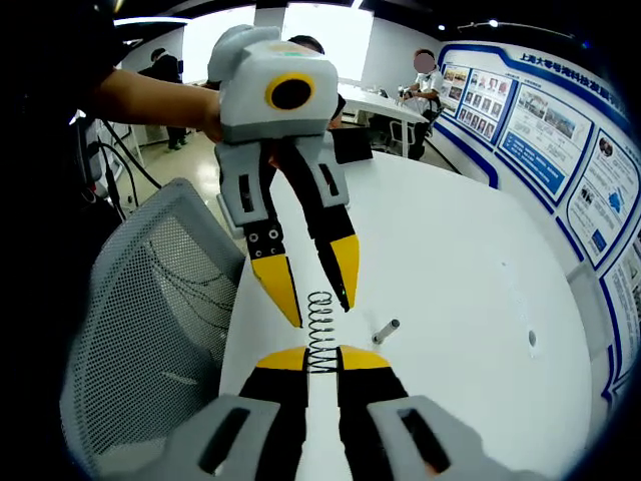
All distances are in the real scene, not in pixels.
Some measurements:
Q1. How far apart, point to point, are the spot at pixel (215, 298) and the spot at pixel (384, 97)?
A1. Looks like 3238 mm.

Q2. The spot at pixel (181, 155): less than 900 mm from camera?
A2. no

Q3. Is the spot at pixel (215, 298) at a shallower depth than the spot at pixel (468, 297)?
A3. yes

Q4. From this vantage point, how far off is the spot at pixel (381, 339)?
A4. Maybe 246 mm.

